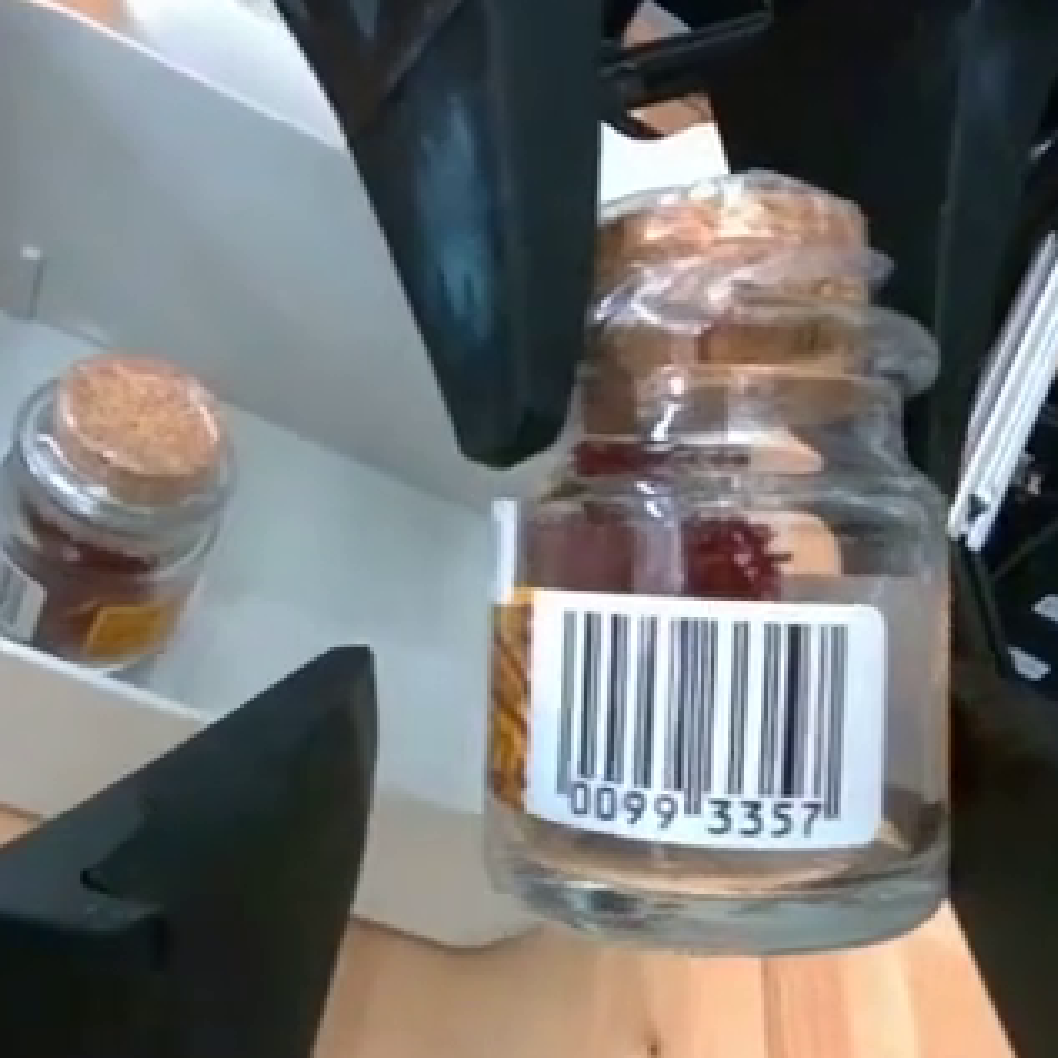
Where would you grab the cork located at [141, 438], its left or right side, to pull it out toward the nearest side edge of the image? left
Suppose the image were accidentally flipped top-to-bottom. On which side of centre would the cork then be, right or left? left
